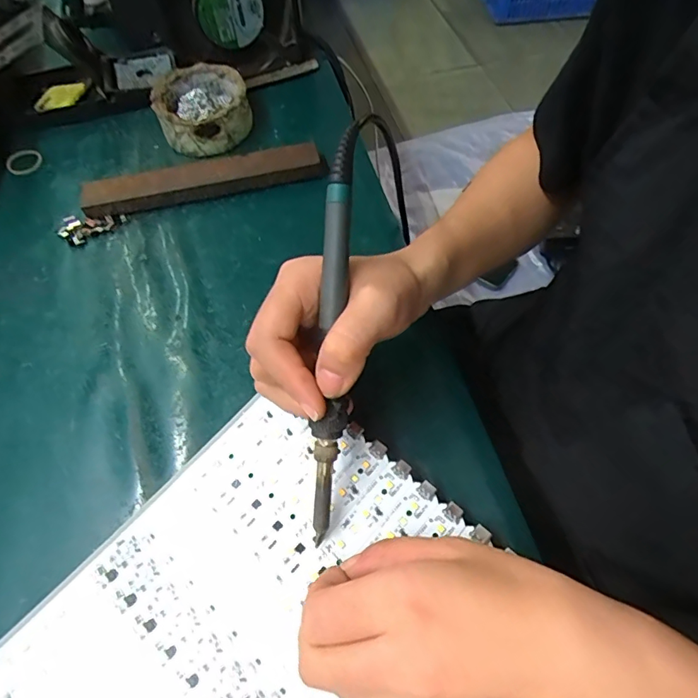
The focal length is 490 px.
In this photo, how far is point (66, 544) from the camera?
0.894 ft

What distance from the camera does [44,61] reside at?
19.31 inches

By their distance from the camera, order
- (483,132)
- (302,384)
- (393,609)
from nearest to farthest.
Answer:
(393,609), (302,384), (483,132)

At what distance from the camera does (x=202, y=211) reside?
0.413m

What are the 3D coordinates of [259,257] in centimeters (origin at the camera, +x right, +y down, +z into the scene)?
(-7.1, -7.2, 38.6)

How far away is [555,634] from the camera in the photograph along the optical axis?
171 millimetres

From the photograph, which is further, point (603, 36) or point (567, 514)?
point (567, 514)

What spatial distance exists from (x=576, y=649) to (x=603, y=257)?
0.188 m

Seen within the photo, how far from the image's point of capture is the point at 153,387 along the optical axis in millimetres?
324

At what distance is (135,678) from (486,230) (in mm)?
316

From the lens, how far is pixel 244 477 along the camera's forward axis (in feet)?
0.916

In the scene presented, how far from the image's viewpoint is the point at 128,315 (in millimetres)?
358

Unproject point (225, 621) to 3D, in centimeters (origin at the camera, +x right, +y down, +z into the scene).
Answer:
(-6.1, 13.6, 24.5)

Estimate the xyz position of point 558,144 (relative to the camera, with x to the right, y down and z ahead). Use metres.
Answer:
(0.139, -0.135, 0.326)

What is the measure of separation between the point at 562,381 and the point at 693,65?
18.4 cm

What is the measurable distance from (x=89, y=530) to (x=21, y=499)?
0.051 metres

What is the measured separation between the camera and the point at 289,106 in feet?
1.579

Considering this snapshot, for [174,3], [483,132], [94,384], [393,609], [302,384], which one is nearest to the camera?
[393,609]

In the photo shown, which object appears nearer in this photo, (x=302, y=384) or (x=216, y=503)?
(x=302, y=384)

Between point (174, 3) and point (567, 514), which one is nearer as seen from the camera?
point (567, 514)

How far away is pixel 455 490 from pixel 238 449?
12.8 cm

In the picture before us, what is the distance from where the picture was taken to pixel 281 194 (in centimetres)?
41.6

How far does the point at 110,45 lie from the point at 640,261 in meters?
0.649
